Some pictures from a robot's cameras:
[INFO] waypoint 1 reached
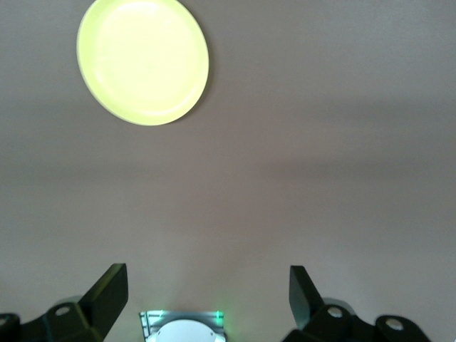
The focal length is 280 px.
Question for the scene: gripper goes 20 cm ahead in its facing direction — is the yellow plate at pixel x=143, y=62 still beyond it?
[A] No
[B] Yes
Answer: B
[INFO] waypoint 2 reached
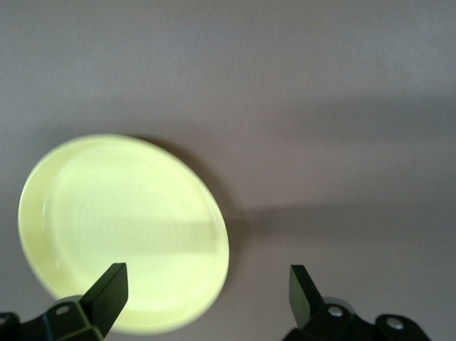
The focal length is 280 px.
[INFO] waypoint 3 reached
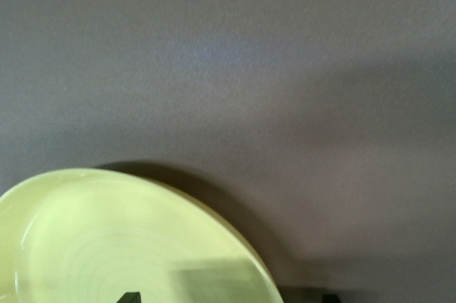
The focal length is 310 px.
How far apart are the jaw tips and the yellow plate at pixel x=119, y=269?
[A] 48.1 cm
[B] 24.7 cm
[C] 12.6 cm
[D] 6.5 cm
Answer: D
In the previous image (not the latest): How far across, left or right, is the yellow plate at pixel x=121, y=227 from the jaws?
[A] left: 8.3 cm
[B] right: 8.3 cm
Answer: A
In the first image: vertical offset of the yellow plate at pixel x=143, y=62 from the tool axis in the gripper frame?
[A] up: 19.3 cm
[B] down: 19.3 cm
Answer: A
